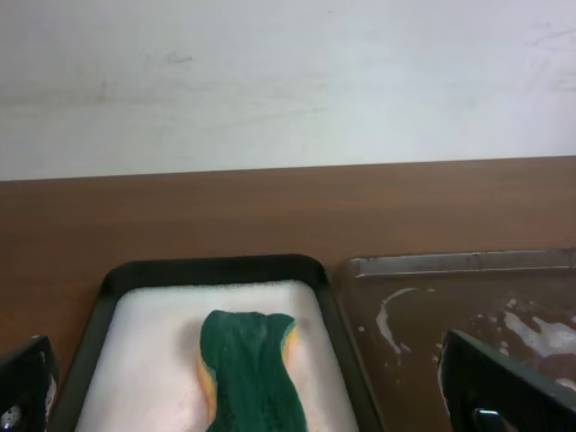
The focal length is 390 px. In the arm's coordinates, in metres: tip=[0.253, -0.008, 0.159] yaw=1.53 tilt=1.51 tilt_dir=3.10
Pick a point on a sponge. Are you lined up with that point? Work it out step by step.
Sponge: at (247, 340)
Going straight down, the gripper lands: below the picture
Gap right in the picture ≈ -0.002 m
Gap up in the picture ≈ 0.130 m
Picture right, in the arm's axes = (cos(yaw), sin(yaw)) = (cos(1.53), sin(1.53)) = (0.041, 0.999)
Picture up, in the arm's axes = (-sin(yaw), cos(yaw)) = (-0.999, 0.041)
Move = gap right · picture right + gap up · picture up = -0.002 · (0.041, 0.999) + 0.130 · (-0.999, 0.041) = (-0.130, 0.003) m
New position = tip + move = (0.253, -0.008) + (-0.130, 0.003) = (0.123, -0.005) m
Distance to move = √((-0.130)² + 0.003²) = 0.130 m
Lined up (within 0.02 m)? 0.130 ≥ 0.02, so no
